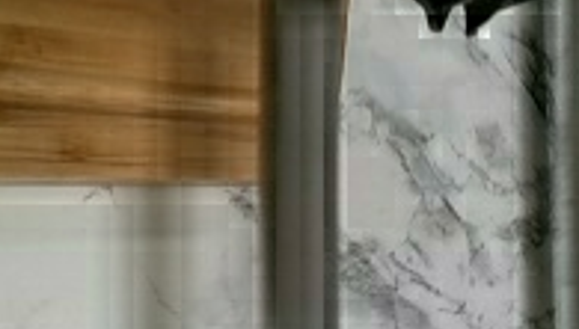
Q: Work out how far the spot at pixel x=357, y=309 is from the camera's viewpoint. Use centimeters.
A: Approximately 28.4 cm
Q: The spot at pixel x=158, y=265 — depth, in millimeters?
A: Approximately 238 mm
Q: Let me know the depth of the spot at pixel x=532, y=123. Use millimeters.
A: Approximately 349 mm
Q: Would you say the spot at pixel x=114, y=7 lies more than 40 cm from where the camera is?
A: No
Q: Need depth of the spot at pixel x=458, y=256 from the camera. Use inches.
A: Approximately 12.4 in
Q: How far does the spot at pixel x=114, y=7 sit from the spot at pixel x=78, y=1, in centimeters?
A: Approximately 0.9 cm
